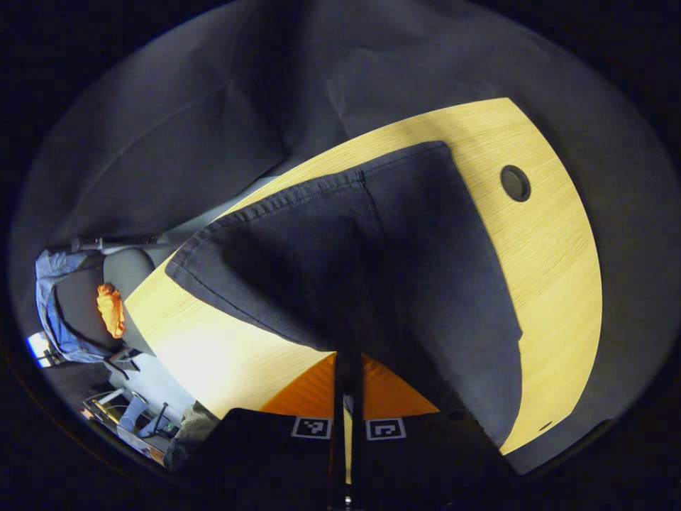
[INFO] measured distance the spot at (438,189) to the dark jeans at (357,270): 15 cm
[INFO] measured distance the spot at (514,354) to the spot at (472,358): 9 cm
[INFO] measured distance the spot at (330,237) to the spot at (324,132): 67 cm
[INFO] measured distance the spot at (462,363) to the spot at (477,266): 16 cm
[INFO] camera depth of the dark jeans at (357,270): 25 cm
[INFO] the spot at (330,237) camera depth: 25 cm
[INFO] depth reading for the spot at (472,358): 25 cm
